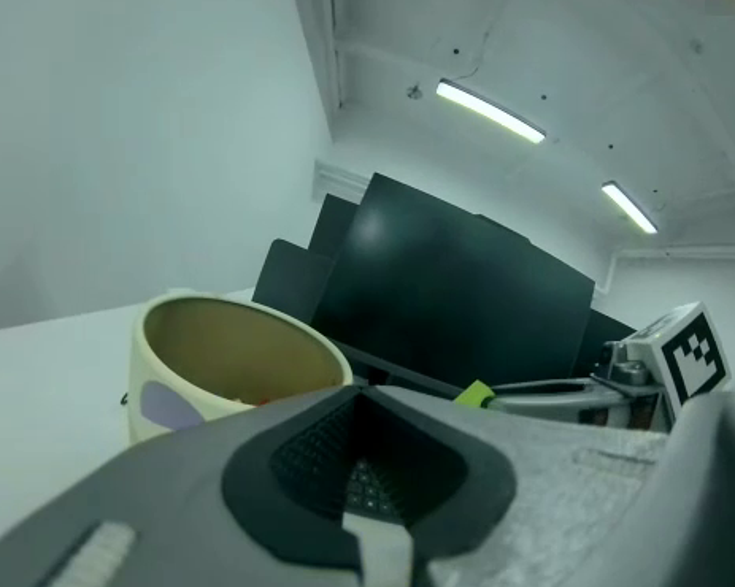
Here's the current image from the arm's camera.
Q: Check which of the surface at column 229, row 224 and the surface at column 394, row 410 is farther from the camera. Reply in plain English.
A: Of the surface at column 229, row 224 and the surface at column 394, row 410, the one with the larger depth is the surface at column 229, row 224.
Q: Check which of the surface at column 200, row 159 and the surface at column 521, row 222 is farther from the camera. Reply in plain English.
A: Of the surface at column 200, row 159 and the surface at column 521, row 222, the one with the larger depth is the surface at column 521, row 222.
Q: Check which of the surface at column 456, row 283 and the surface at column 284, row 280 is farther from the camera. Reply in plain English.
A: Of the surface at column 456, row 283 and the surface at column 284, row 280, the one with the larger depth is the surface at column 284, row 280.
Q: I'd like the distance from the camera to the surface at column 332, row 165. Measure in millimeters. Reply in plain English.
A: Looking through the camera, the surface at column 332, row 165 is about 2827 millimeters away.
